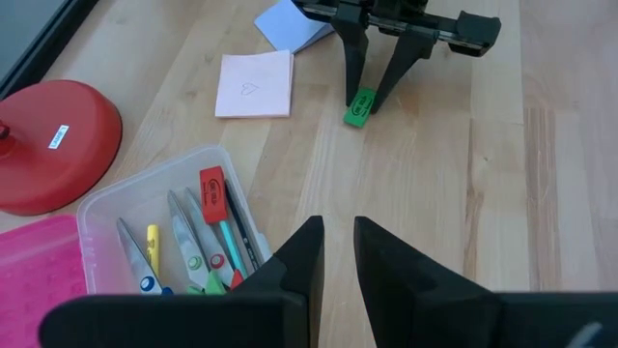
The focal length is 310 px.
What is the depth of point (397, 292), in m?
0.067
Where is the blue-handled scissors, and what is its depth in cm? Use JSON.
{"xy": [140, 270], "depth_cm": 24.5}
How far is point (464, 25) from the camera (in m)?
0.253
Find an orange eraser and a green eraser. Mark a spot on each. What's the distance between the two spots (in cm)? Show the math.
Orange eraser: at (210, 175), depth ≈ 27.3 cm
Green eraser: at (357, 114), depth ≈ 30.0 cm
Gap across the image ≈ 14.4 cm
Depth gap = 30.0 - 27.3 = 2.7 cm
Total distance = sqrt(gap across the image^2 + depth gap^2) = sqrt(14.4^2 + 2.7^2) = 14.7 cm
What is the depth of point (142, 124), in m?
0.332
